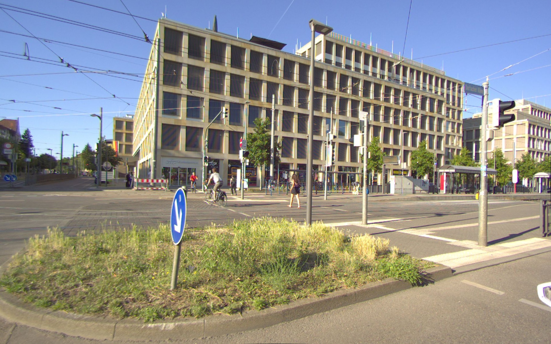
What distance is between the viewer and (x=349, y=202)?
1765cm

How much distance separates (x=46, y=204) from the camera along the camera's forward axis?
1258 cm

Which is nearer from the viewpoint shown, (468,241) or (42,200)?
(468,241)

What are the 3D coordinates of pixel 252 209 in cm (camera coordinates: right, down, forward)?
(-112, 152, 1268)

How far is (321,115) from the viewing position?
45.5 m

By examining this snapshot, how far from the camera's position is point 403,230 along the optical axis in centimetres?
787

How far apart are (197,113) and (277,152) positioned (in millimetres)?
11541

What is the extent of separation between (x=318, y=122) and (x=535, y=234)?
3905cm

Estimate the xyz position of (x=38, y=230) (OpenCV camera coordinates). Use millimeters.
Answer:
(-6086, 1375, 7176)

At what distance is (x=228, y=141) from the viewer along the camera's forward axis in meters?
38.1

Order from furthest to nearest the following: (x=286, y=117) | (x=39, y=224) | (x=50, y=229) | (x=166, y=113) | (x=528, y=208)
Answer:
1. (x=286, y=117)
2. (x=166, y=113)
3. (x=528, y=208)
4. (x=39, y=224)
5. (x=50, y=229)

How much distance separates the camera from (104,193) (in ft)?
66.6

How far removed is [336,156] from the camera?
47356 millimetres

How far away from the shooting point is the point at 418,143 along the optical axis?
157ft

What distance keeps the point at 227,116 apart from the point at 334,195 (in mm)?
21491

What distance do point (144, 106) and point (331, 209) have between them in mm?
44074

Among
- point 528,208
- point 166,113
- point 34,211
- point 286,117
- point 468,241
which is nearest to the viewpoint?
point 468,241

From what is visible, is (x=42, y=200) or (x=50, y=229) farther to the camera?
(x=42, y=200)

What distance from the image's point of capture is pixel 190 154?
35.2 meters

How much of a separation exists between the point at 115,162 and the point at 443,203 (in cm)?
3680

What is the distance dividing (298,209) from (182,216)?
5274mm

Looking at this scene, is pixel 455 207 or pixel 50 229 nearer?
pixel 50 229

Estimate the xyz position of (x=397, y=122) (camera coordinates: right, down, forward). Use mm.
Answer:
(23309, -9588, 54942)
